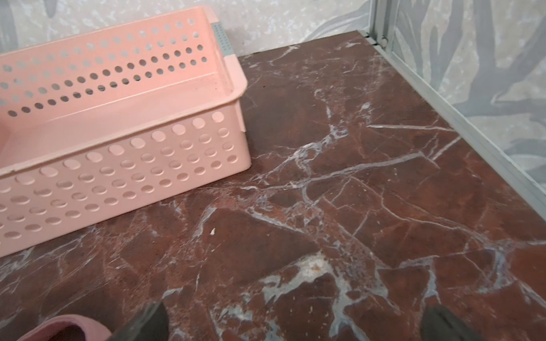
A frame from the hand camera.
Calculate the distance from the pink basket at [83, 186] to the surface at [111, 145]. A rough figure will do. Approx. 5 cm
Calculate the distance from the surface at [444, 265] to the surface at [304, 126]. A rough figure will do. Approx. 18 cm
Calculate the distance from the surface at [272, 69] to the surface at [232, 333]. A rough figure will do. Approx. 30 cm
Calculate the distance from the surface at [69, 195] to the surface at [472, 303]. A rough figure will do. Approx. 30 cm
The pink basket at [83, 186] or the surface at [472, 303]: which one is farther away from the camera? The pink basket at [83, 186]
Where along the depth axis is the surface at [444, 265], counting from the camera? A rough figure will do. Approx. 18 cm
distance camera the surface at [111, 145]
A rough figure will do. Approx. 20 cm
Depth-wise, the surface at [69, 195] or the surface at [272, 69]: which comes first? The surface at [69, 195]
